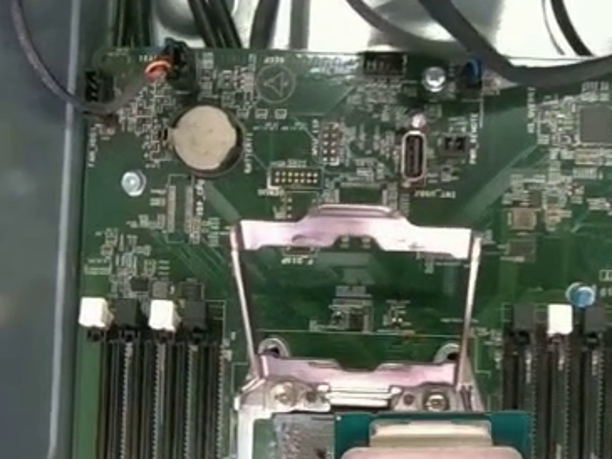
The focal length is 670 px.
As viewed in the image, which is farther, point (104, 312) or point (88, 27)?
point (88, 27)

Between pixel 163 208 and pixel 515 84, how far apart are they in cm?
11.8

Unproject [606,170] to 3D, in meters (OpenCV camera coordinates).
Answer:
(0.094, -0.019, 0.198)

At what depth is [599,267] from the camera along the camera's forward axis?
0.20 metres

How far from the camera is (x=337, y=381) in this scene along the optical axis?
0.657 feet

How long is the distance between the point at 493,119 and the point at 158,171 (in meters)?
0.11

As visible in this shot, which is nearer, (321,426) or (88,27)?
(321,426)

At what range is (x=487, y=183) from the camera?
0.20 metres

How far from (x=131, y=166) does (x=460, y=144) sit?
0.10m

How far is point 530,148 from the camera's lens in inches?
7.96

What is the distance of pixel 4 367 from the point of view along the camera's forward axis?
0.19 metres

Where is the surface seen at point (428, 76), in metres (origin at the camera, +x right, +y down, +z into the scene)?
(0.039, -0.048, 0.206)

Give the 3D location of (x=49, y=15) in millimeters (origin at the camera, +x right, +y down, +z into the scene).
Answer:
(-74, -63, 205)

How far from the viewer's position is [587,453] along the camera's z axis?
0.19 m

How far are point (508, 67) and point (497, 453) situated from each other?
10.6cm

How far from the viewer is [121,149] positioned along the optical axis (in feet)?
0.72

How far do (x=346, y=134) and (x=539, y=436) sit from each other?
0.11m

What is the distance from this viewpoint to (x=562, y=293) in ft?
0.65

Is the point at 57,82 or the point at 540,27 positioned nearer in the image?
the point at 57,82

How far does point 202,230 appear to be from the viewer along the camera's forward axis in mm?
216

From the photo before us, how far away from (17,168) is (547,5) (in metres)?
0.17
